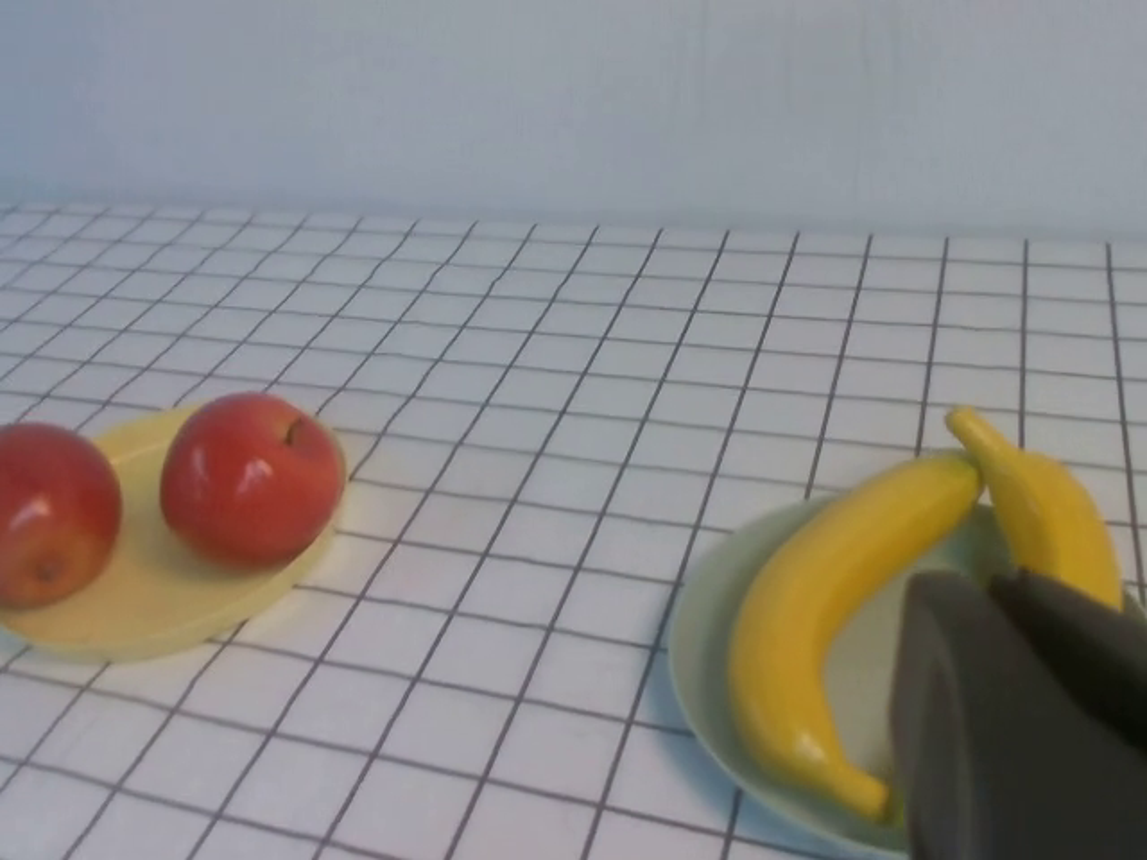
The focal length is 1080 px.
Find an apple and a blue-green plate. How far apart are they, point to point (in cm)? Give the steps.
Apple: at (253, 479), depth ≈ 49.0 cm
Blue-green plate: at (857, 672), depth ≈ 44.1 cm
Difference across the image ≈ 26.9 cm
Depth difference = 49.0 - 44.1 = 4.9 cm
Straight-line distance = √(difference across the image² + depth difference²) = √(26.9² + 4.9²) = 27.3 cm
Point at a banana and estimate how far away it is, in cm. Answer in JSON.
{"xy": [1049, 518], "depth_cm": 44.0}
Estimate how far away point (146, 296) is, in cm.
81.1
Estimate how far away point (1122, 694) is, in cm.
9.1
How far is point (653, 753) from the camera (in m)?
0.427
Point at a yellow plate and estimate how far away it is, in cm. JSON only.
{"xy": [162, 599], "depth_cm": 54.2}
